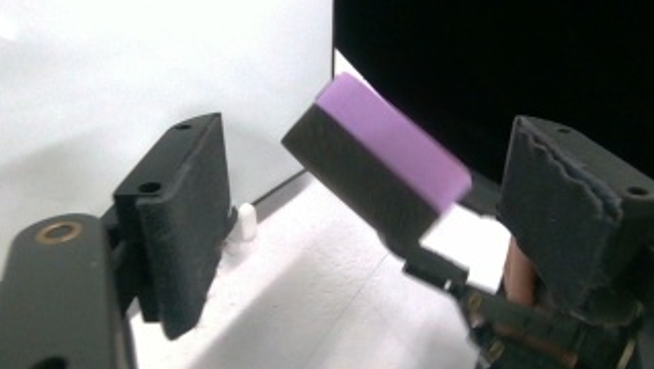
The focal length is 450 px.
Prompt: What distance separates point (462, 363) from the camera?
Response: 0.332 m.

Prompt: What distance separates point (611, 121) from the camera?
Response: 0.784 m.

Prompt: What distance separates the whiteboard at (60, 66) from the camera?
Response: 0.146 m.

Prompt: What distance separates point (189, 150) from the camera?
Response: 0.093 m.

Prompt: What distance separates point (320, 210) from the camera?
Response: 0.339 m.

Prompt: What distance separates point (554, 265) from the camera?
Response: 0.093 m.

